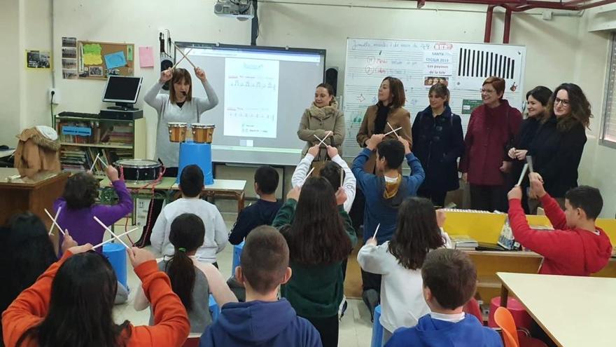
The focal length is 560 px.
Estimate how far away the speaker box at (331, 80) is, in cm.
585.9
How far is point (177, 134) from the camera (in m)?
4.121
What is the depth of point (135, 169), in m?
4.152
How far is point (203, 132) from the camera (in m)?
4.160
